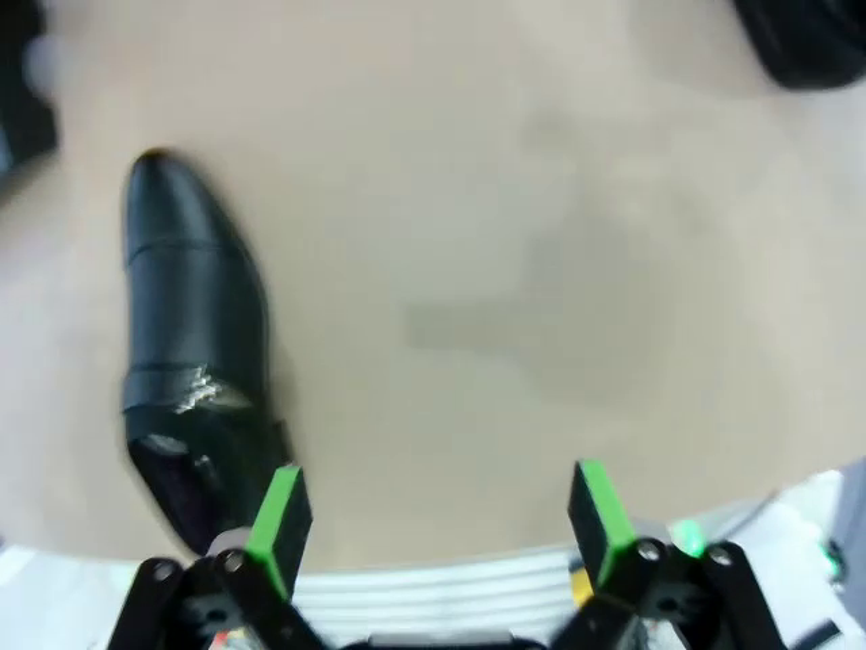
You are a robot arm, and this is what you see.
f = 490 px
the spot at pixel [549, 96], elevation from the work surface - 0 inches
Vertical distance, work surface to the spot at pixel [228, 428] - 3 inches
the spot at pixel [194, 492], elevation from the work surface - 3 inches
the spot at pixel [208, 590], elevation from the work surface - 9 inches
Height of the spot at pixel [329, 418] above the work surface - 0 inches
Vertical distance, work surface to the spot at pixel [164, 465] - 4 inches
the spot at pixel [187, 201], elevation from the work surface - 1 inch
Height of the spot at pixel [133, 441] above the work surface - 4 inches
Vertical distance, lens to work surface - 11 inches
